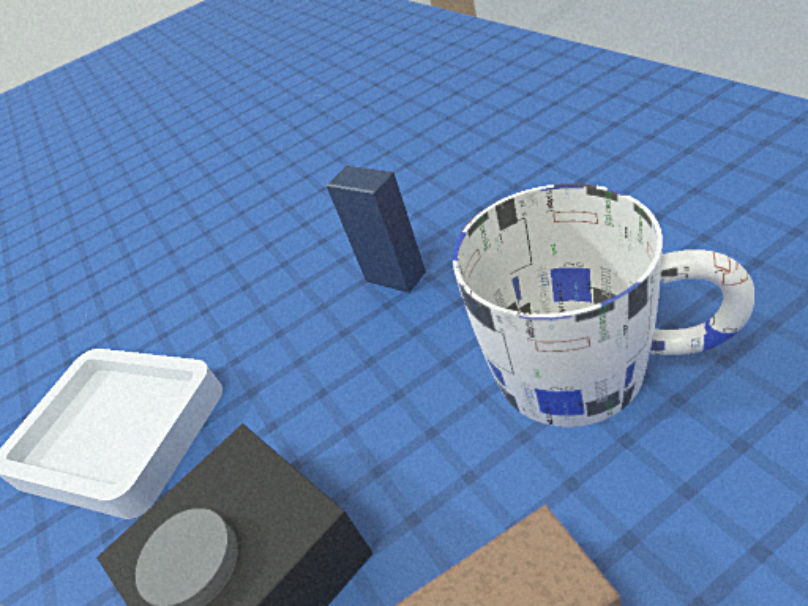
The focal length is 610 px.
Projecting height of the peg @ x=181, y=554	0.3 in
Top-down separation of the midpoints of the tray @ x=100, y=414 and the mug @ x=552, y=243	8.8 in
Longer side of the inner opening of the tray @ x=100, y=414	3.0 in
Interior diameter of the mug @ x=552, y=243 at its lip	2.8 in
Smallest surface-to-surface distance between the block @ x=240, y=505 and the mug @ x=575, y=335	3.0 in
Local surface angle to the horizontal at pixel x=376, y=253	90°
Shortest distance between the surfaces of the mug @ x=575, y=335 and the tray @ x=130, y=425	5.4 in
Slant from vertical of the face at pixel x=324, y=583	0°
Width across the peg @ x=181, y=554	1.3 in
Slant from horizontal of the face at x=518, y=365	86°
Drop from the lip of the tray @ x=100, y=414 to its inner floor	0.4 in
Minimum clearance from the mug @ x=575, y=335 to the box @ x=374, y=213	2.4 in
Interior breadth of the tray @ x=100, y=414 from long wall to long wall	2.5 in
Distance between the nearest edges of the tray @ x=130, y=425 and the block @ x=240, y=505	1.3 in
